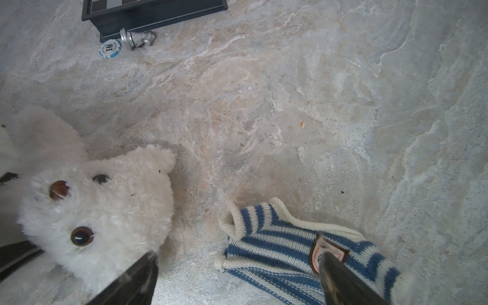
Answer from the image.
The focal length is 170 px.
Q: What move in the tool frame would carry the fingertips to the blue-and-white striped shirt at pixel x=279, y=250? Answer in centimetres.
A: right: 5.2 cm, then down: 8.2 cm, then forward: 7.0 cm
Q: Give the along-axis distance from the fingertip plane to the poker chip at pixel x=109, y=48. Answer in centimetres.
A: approximately 31.5 cm
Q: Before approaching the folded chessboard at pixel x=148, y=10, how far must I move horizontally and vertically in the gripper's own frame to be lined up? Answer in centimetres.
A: left: 14.7 cm, then up: 17.8 cm
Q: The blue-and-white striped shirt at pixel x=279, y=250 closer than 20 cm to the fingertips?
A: yes
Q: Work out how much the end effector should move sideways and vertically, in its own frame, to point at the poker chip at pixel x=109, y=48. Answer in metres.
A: left: 0.227 m, then up: 0.125 m
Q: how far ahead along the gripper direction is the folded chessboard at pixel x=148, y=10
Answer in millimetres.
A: approximately 323 mm
